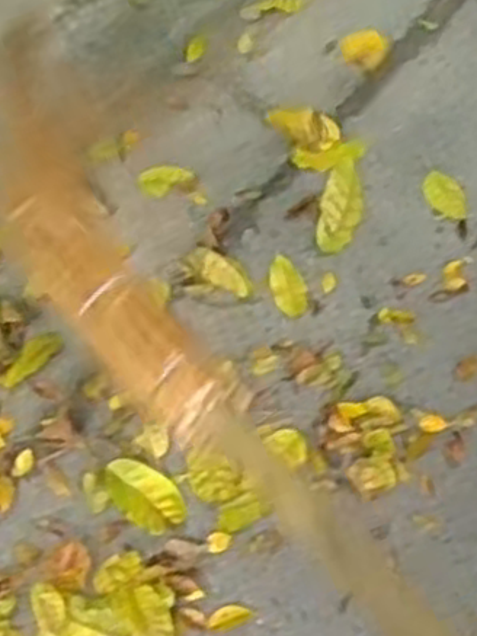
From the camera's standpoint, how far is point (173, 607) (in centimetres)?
124.7

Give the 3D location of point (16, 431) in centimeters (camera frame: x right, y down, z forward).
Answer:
(-30.6, 15.7, 139.5)

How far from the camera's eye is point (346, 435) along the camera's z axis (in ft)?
4.423

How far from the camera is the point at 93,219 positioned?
1.572 m

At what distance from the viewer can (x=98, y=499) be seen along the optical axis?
133.2 centimetres

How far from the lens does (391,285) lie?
1497 mm

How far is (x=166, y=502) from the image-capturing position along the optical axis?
132.5 cm

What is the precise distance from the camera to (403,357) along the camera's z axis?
4.689 feet

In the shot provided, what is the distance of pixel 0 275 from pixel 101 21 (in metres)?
0.504

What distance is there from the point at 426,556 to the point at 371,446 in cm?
16.4

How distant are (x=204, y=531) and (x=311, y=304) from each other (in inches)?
14.92

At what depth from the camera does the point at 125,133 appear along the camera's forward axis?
1667 millimetres

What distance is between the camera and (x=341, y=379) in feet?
4.608

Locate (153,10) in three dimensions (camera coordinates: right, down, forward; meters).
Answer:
(-0.147, -0.537, 1.753)

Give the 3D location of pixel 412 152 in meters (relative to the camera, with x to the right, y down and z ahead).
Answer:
(0.287, -0.272, 1.624)
